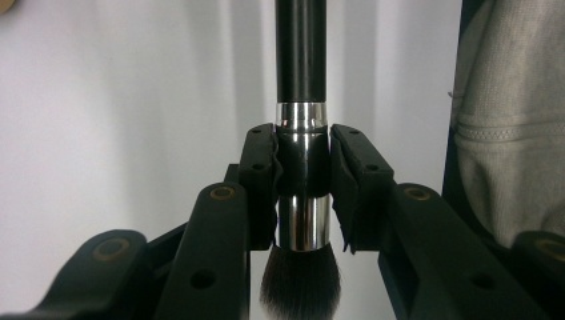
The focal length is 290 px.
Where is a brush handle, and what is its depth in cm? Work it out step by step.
Position in the image: (300, 14)
Edges: (277, 51), (324, 51)
Size in the image = 324 - 277 = 47 px
Actual size ≈ 1.3 cm
Depth = focal length × actual size / size in the image = 290 × 1.3 / 47 = 8.0 cm
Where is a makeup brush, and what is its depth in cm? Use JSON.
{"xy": [300, 288], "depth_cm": 8.9}
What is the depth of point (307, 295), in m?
0.089
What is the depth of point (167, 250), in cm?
6.9
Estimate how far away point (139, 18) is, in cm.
16.9
